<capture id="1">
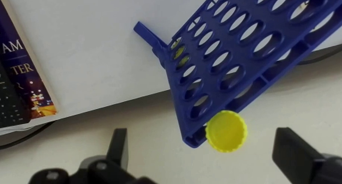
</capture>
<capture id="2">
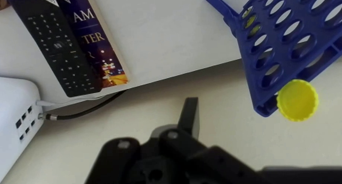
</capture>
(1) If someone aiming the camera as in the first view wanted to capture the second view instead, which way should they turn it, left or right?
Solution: left
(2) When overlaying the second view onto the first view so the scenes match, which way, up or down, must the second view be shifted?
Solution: down
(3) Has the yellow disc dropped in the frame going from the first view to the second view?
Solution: no
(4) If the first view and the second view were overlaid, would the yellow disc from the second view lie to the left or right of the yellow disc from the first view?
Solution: right
